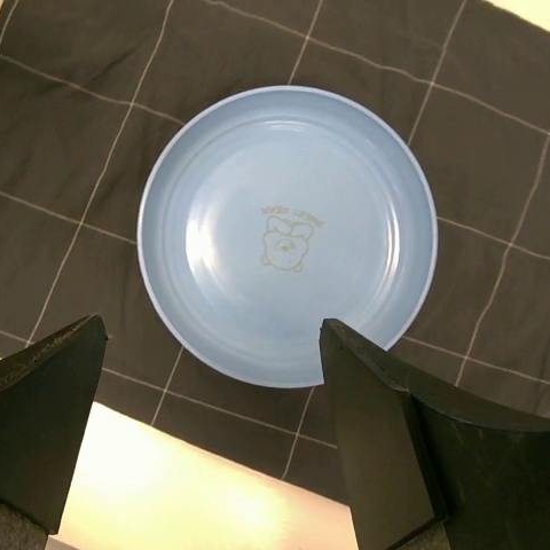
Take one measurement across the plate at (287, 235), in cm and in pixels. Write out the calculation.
Real span: about 19.9 cm
Edges: (153, 304), (418, 164)
Span in the image = sqrt((418 - 153)^2 + (304 - 164)^2) = 300 px
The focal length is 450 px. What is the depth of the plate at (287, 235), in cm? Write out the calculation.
Distance from the camera = focal length * real span / span in the image = 450 * 19.9 / 300 = 29.9 cm
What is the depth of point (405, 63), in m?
0.323
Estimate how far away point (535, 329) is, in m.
0.326
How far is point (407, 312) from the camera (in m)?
0.301
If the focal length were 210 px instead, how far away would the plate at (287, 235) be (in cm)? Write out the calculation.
Distance from the camera = focal length * real span / span in the image = 210 * 19.9 / 300 = 13.9 cm
